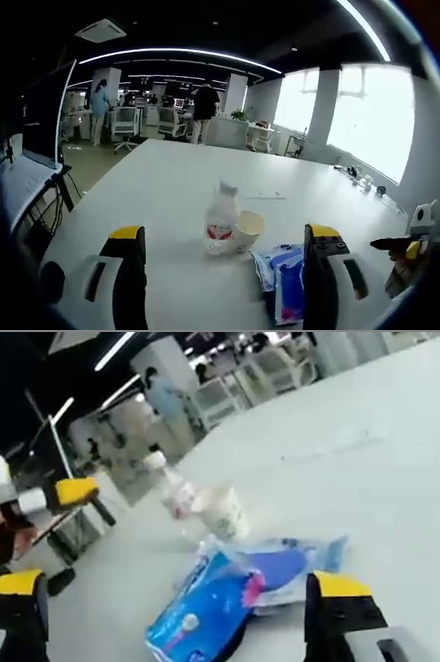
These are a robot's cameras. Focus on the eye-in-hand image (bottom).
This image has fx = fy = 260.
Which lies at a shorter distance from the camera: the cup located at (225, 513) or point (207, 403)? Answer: The cup located at (225, 513)
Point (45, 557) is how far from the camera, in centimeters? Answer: 163.4 centimetres
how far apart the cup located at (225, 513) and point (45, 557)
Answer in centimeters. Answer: 185.0 centimetres
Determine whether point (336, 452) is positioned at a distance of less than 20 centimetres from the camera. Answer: No
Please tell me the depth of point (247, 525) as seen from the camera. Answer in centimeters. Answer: 43.6 centimetres
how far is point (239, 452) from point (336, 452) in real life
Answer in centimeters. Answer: 34.2 centimetres
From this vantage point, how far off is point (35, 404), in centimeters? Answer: 68.8 centimetres
